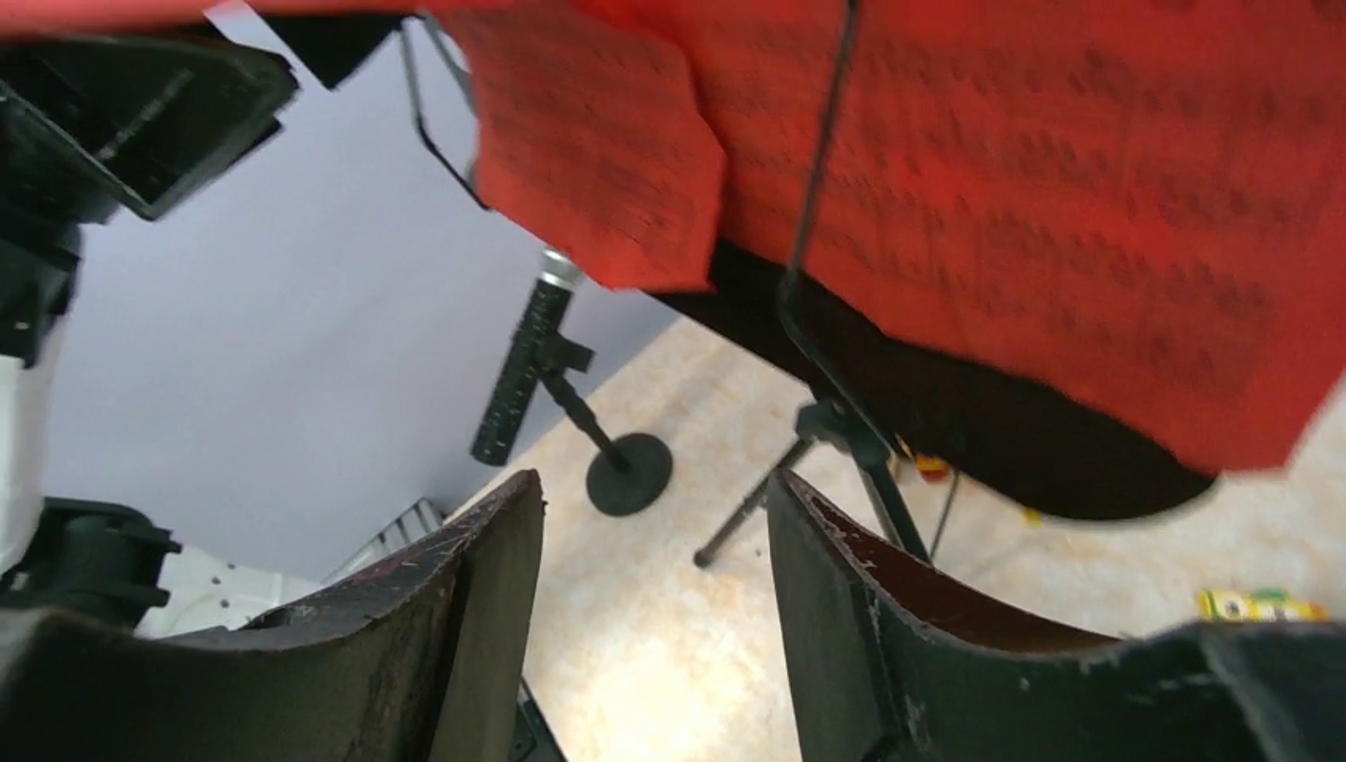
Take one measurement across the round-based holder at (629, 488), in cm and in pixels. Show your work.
Actual size ≈ 11.0 cm
Edge pixels: (593, 504), (666, 445)
Size in the image = √((666 − 593)² + (504 − 445)²) = 94 px
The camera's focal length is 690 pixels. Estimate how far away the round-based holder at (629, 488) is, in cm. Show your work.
Depth = focal length × actual size ÷ size in the image = 690 × 11.0 ÷ 94 = 80.7 cm
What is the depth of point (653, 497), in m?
0.781
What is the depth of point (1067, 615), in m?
0.544
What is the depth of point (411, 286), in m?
0.795
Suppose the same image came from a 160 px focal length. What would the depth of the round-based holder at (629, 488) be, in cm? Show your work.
Depth = focal length × actual size ÷ size in the image = 160 × 11.0 ÷ 94 = 18.7 cm
